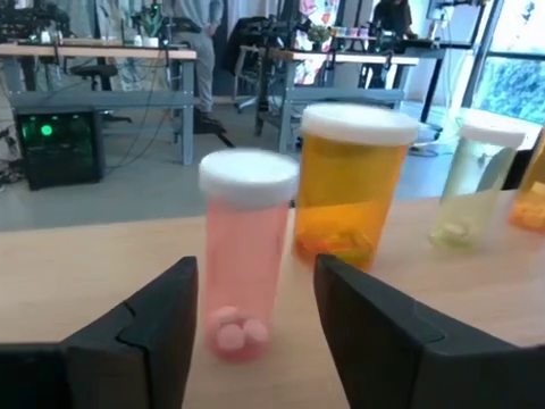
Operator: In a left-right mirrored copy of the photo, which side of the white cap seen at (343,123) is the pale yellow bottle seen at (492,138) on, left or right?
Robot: left
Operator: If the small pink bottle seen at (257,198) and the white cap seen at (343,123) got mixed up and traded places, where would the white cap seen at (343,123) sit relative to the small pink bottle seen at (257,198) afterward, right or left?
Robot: left
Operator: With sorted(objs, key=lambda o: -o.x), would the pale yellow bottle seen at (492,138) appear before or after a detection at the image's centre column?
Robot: before
